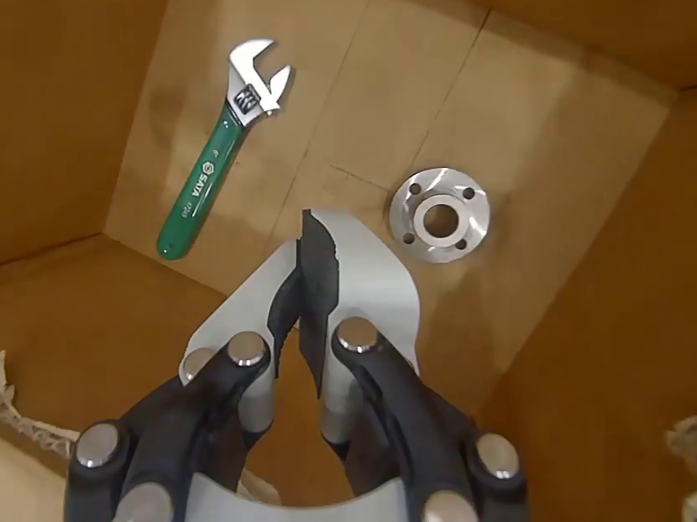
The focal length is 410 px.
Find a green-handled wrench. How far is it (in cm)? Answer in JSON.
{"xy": [252, 99], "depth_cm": 23.5}
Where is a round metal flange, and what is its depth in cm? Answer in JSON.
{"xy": [439, 212], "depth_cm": 22.6}
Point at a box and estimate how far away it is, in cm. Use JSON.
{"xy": [610, 18], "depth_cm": 16.3}
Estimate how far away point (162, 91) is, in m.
0.250
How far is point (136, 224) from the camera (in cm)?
27.6
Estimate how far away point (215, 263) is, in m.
0.271
